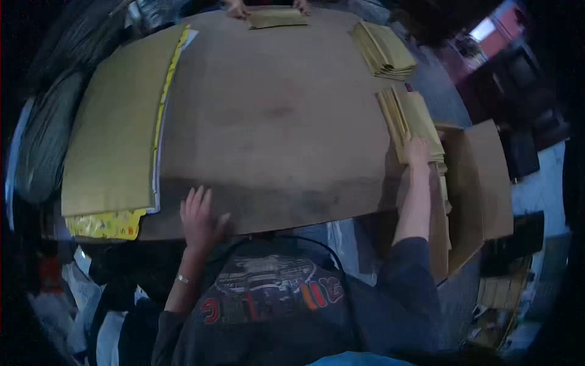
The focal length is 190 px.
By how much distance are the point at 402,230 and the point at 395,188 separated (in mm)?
177

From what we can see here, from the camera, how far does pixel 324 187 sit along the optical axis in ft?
1.546

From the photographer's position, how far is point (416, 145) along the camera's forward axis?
0.414 meters

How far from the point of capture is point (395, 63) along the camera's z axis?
521mm

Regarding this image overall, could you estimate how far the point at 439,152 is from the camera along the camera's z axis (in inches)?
17.74

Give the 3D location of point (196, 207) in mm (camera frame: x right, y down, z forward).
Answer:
(-209, 51, 369)

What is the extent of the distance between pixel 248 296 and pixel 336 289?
0.383 ft

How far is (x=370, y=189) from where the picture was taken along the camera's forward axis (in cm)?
48.2

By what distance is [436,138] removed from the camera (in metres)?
0.472

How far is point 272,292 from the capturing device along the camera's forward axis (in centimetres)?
21.3

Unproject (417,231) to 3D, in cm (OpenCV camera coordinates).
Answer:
(26.8, 10.2, 32.6)

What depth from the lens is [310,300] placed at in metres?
0.199

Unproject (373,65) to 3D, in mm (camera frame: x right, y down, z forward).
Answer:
(305, -441, 547)

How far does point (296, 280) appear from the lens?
0.757 feet
